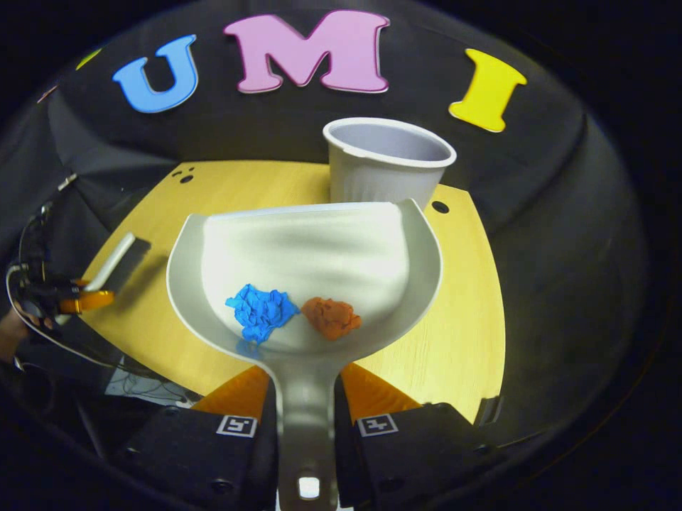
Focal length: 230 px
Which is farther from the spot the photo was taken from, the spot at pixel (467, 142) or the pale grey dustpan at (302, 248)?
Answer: the spot at pixel (467, 142)
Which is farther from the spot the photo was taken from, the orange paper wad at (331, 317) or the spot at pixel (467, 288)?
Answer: the spot at pixel (467, 288)
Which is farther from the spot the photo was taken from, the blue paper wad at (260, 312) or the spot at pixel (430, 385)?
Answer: the spot at pixel (430, 385)
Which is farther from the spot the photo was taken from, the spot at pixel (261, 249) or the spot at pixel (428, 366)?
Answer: the spot at pixel (428, 366)
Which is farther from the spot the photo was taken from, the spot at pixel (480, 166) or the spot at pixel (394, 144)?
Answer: the spot at pixel (480, 166)
